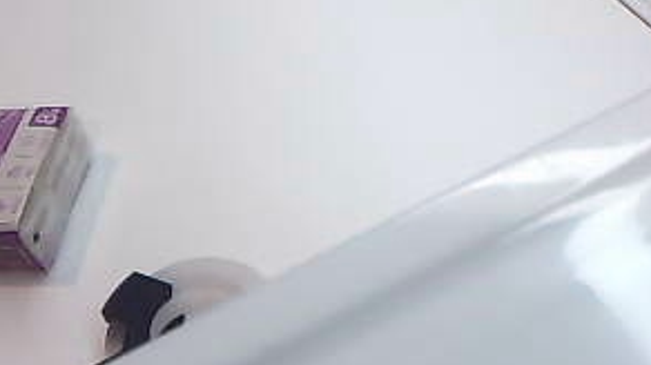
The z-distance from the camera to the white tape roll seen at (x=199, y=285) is 12.3 inches.
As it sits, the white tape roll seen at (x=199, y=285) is 0.6 inches tall.
